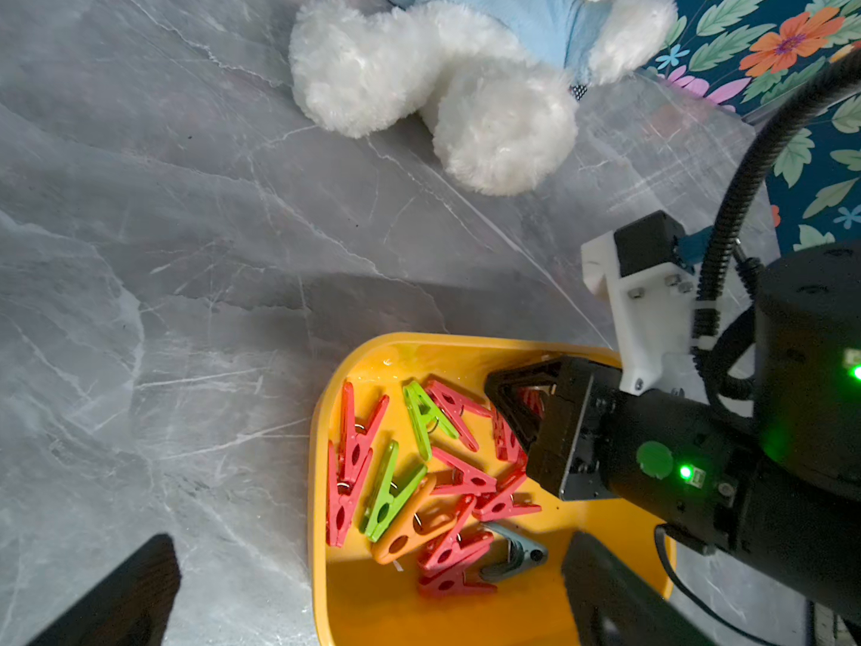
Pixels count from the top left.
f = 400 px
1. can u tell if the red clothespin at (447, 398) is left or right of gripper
In the photo, the red clothespin at (447, 398) is found to the right of the gripper.
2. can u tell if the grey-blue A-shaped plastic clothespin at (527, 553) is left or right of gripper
In the photo, the grey-blue A-shaped plastic clothespin at (527, 553) is found to the right of the gripper.
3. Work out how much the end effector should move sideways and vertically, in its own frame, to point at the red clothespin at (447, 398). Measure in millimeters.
The in-plane displacement from the gripper axis to the red clothespin at (447, 398) amounts to 48 millimeters right and 83 millimeters down.
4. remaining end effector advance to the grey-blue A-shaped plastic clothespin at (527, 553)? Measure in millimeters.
Looking down the gripper's axis, the fingertips are behind the grey-blue A-shaped plastic clothespin at (527, 553) by 118 millimeters.
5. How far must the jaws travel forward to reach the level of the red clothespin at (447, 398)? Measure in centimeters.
The forward distance from the fingertips along the gripper's axis to the red clothespin at (447, 398) is 17 centimeters.
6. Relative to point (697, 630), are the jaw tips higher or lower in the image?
In the image, the jaw tips appear higher than point (697, 630).
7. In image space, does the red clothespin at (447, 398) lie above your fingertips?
Yes.
